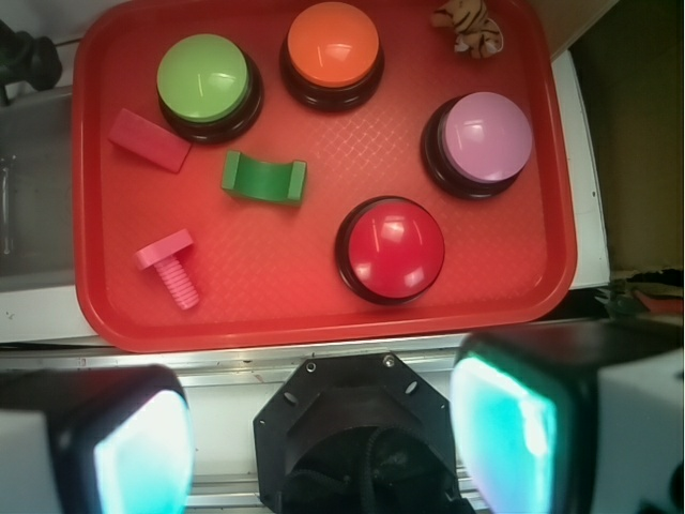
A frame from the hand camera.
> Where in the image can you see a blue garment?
I'd need a view that shows the blue garment, and this one doesn't.
> Distance of the spot at pixel (102,209) from the lens? I need it in centimetres.
28.5 cm.
> how far is it the spot at pixel (387,146) to the red button at (393,246)
I need it in centimetres.
Roughly 8.9 cm in a straight line.
> Give me the depth of the pink button at (484,140). I need it in centimetres.
That's 26.2 cm.
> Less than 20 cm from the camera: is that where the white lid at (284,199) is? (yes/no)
I can't spot any white lid.
> How far is the spot at pixel (422,354) from where the picture was taken? I need it in centimetres.
That's 27.8 cm.
> Find a green arch block. Give the pixel, then the depth in centimetres.
(264,177), 26.4 cm
